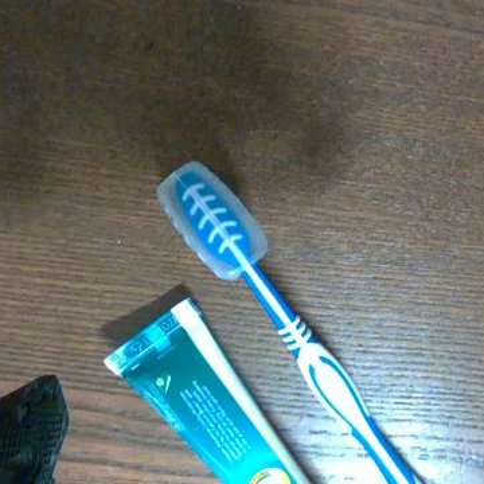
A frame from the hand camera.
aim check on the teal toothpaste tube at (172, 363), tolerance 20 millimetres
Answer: no
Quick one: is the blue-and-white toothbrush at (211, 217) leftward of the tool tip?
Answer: yes
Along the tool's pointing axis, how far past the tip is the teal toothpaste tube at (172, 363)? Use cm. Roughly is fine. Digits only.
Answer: 4
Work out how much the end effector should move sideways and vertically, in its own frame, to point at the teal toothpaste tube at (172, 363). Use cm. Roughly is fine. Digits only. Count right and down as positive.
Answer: [-3, 3]
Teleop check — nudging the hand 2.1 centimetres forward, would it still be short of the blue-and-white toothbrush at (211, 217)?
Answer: yes
